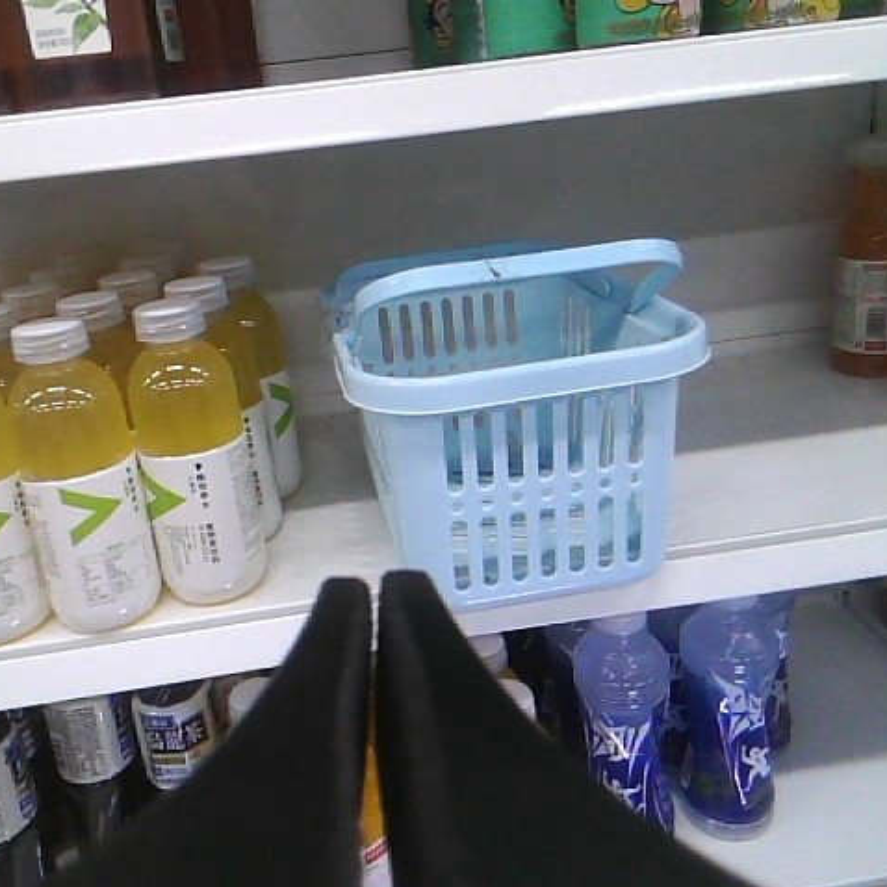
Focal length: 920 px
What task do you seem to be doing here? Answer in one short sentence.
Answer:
I seem to be reaching toward the basket on the store shelf, perhaps to pick it up or put something in it.
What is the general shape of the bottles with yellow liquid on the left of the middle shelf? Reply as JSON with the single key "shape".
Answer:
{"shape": "cylindrical"}
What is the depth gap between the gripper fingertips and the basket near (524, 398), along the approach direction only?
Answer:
0.326 m
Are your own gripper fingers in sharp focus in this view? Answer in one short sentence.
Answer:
No, the dark fingers at the bottom look blurry.
